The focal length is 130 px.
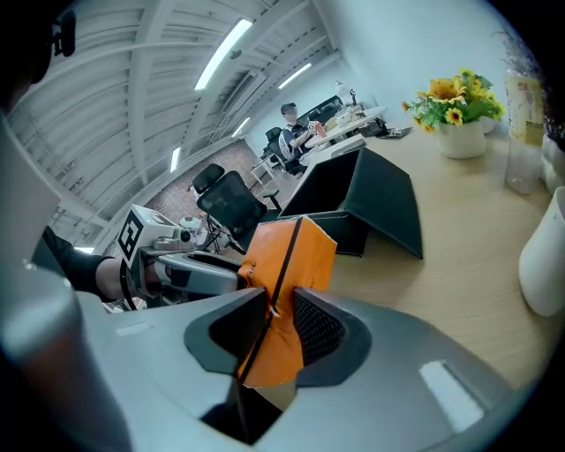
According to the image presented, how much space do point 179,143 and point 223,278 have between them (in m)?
5.060

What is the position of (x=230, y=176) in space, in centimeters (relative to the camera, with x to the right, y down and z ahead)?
(-51.9, -49.1, 127.5)

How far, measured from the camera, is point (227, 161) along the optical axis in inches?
187.85

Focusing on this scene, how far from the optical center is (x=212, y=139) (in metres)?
4.193

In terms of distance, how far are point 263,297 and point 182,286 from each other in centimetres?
9.6

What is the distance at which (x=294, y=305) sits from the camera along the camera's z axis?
0.103 metres

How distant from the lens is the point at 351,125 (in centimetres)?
89.7

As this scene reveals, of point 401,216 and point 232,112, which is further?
point 232,112

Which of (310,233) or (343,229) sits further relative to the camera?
(343,229)

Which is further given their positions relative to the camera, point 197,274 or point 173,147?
point 173,147

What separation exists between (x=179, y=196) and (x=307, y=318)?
5428 mm

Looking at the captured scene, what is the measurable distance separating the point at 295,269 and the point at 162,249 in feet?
0.575

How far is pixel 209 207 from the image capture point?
1200mm

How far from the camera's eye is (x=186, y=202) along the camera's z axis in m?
4.148

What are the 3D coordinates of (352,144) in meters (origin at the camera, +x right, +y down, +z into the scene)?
(0.325, -0.364, 0.512)

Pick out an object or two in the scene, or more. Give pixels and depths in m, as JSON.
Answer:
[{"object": "pack", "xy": [286, 259], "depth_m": 0.110}]

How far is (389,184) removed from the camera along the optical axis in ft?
0.580

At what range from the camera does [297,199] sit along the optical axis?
263 mm
